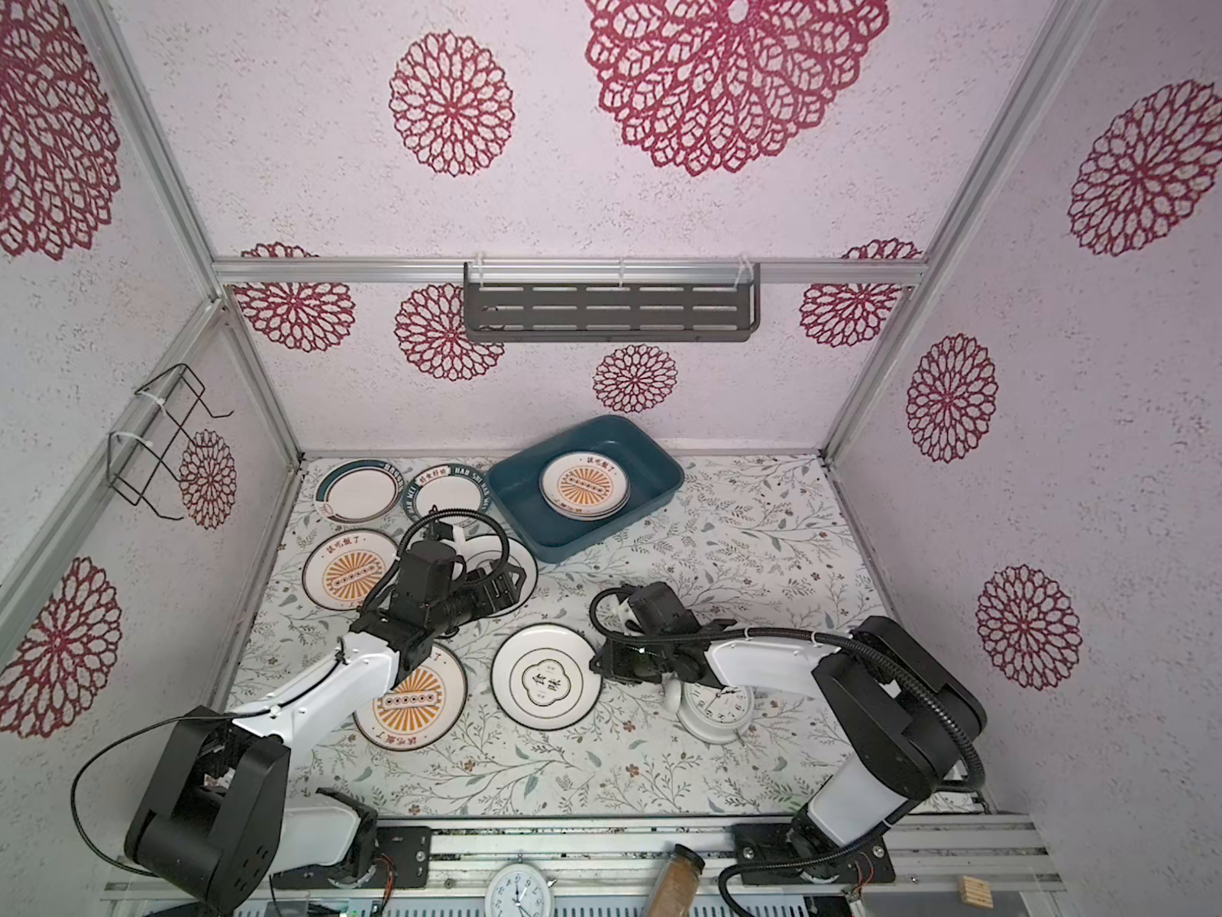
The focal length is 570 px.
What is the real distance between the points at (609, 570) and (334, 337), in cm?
67.4
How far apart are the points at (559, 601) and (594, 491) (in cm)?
25.3
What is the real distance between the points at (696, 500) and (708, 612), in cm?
26.4
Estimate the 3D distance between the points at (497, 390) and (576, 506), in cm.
29.1
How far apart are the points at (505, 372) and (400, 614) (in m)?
0.609
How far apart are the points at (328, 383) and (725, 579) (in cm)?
86.4
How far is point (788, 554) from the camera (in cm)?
107.8
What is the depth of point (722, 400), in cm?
119.8
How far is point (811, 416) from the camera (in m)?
1.226
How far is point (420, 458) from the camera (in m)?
1.242
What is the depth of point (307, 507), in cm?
114.9
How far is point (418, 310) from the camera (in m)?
1.029
